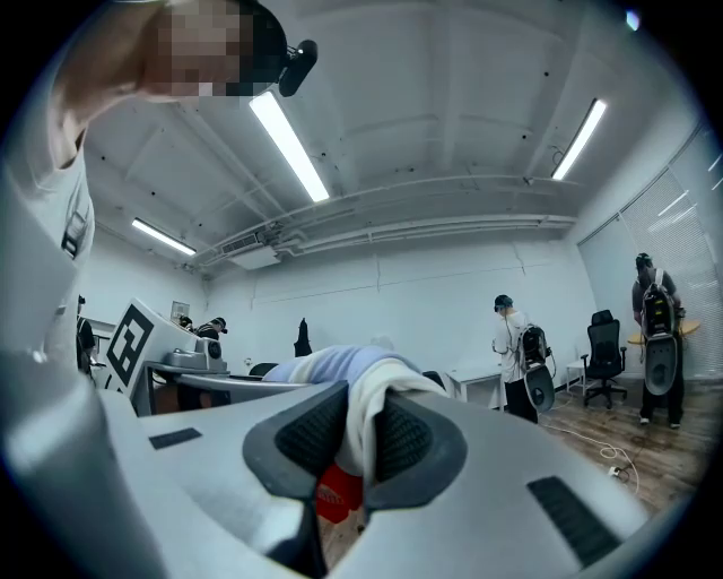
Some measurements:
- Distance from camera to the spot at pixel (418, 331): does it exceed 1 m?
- yep
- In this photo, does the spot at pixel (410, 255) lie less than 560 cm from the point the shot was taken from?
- yep
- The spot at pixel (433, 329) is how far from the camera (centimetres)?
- 219.9 cm
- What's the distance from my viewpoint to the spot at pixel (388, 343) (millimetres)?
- 2170 mm
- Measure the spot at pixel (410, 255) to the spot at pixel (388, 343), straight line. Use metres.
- 1.372 m
